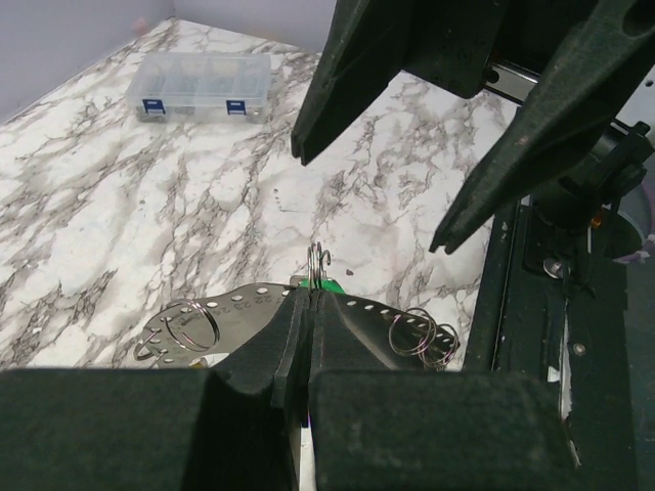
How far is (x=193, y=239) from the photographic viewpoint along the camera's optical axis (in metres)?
0.467

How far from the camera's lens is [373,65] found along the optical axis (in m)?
0.160

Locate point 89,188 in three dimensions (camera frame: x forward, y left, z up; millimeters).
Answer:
(512, 311, 80)

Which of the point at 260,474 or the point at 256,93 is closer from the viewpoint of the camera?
the point at 260,474

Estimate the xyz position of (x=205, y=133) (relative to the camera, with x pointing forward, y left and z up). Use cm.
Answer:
(59.0, 18.6, 17.3)

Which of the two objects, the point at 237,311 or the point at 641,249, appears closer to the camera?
the point at 237,311

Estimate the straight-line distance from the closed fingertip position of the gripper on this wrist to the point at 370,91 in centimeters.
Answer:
9.2

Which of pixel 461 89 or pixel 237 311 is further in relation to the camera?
pixel 461 89

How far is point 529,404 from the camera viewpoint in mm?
32

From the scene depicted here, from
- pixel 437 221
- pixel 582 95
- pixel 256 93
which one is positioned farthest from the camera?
pixel 256 93

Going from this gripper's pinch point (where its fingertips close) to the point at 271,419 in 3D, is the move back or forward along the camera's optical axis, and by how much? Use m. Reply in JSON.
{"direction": "back", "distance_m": 0.089}

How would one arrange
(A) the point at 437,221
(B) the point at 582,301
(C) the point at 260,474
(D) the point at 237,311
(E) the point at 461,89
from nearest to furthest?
(C) the point at 260,474 → (D) the point at 237,311 → (E) the point at 461,89 → (B) the point at 582,301 → (A) the point at 437,221

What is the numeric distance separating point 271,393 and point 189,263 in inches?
16.23

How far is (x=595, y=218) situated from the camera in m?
0.520

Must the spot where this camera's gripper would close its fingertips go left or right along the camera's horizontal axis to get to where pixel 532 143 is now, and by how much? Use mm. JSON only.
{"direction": "right", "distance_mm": 66}

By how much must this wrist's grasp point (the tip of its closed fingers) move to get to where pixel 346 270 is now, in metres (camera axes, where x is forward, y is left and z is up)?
(0.302, -0.024, -0.004)

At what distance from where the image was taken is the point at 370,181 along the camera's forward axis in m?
0.542

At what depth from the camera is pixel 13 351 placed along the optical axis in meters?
0.377

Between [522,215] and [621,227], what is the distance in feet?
0.419

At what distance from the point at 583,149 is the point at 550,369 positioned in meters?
0.315

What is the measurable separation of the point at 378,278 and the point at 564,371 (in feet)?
0.671

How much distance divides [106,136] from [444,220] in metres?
0.596

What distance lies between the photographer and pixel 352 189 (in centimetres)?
53.0

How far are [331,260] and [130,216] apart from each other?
251 mm

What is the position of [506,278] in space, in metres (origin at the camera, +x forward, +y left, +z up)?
(0.457, -0.200, -0.032)

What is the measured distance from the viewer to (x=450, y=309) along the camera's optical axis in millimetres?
426

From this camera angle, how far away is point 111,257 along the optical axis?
44.8 cm
